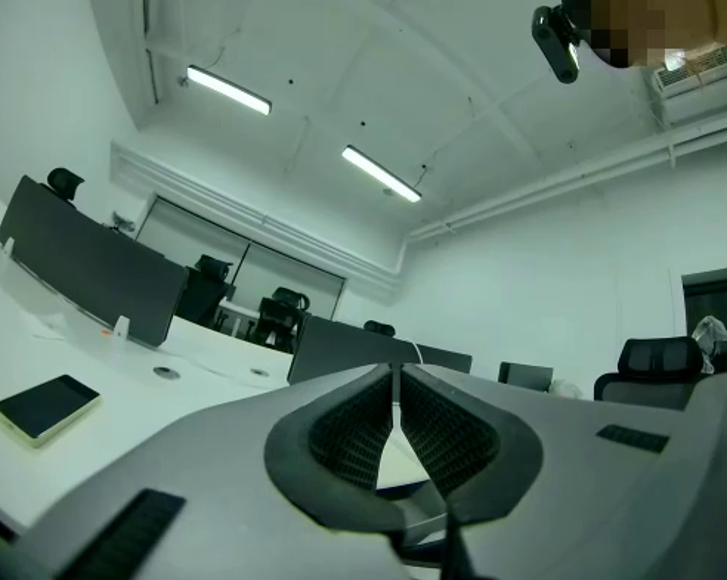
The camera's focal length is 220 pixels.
Prompt: Give the 3D distance separating pixel (305, 123) and pixel (393, 168).
(1) 1.46m
(2) 0.96m
Response: (1)

Prompt: what depth is pixel (325, 67) at
(1) 1.00m
(2) 1.78m
Response: (2)

Prompt: At what distance from the camera does pixel (347, 236) appear?
(1) 3.75m
(2) 2.11m
Response: (1)

